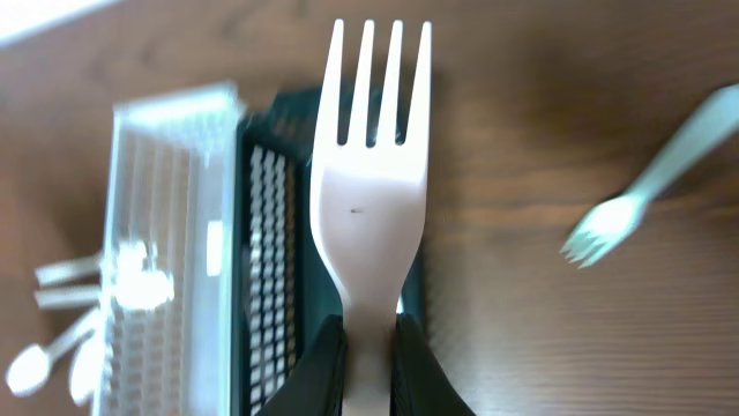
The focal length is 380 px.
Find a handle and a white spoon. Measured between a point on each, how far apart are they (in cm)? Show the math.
Handle: pixel (711, 123), depth ≈ 25.3 cm
White spoon: pixel (29, 370), depth ≈ 41.1 cm
Gap across the image ≈ 65.3 cm
Depth gap = 41.1 - 25.3 = 15.8 cm
Distance = √(gap across the image² + depth gap²) = √(65.3² + 15.8²) = 67.2 cm
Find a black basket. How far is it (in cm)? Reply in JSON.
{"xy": [285, 295], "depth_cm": 30.4}
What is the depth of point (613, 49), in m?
0.279
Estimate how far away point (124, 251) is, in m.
0.303
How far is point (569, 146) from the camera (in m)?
0.280
